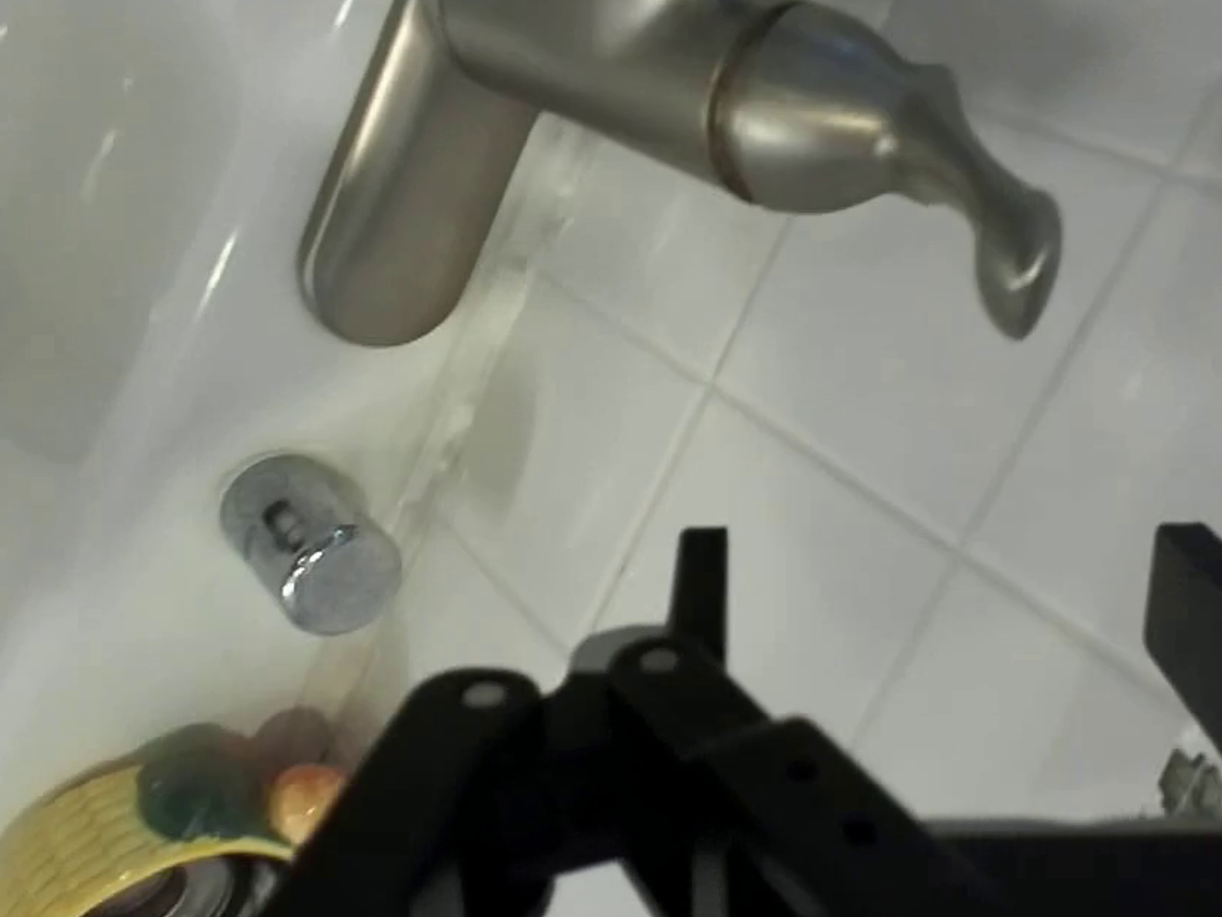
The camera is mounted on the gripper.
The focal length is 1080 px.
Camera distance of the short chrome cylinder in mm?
358

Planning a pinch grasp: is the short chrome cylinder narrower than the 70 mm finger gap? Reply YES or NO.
YES.

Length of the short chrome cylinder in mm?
73

